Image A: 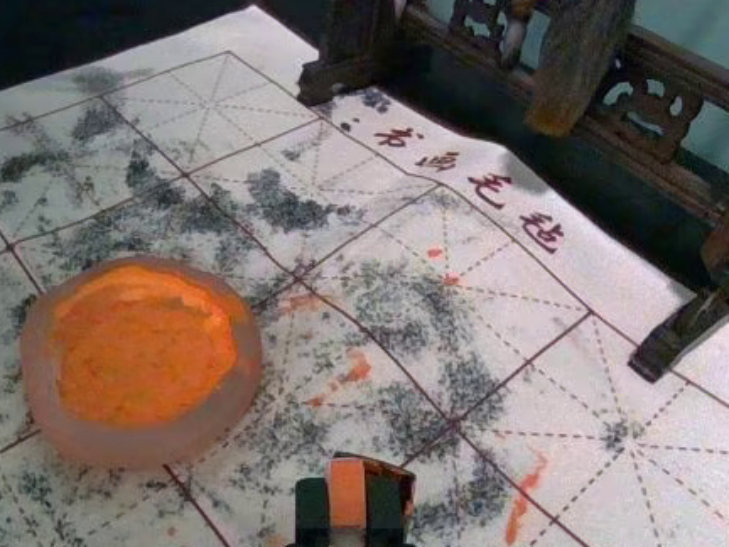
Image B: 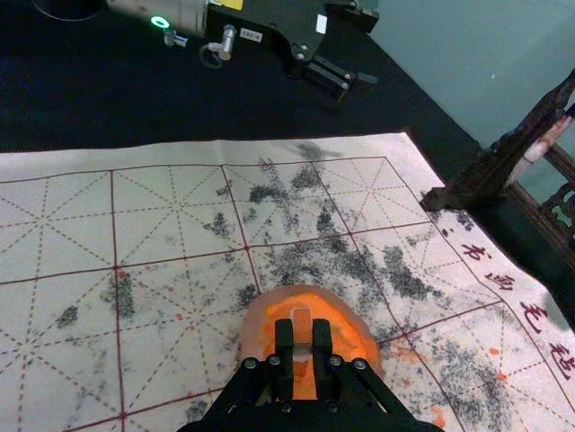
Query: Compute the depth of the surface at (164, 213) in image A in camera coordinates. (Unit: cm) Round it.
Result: approximately 34 cm
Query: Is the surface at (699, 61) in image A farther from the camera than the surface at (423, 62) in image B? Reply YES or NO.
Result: NO
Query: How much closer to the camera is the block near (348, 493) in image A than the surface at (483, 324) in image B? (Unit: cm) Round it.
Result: 13 cm
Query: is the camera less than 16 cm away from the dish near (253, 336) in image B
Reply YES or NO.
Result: NO
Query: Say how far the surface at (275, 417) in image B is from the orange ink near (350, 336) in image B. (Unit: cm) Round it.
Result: approximately 16 cm
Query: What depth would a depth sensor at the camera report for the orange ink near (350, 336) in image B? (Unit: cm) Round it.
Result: approximately 24 cm
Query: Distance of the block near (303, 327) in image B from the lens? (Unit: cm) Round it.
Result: approximately 15 cm
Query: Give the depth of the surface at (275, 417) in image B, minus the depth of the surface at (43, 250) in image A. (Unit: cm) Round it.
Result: -21 cm
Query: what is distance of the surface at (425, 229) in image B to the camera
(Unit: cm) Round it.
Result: approximately 35 cm
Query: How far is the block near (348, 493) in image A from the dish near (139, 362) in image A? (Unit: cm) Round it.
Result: approximately 14 cm
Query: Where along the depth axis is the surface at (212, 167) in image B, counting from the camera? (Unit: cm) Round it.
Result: approximately 35 cm
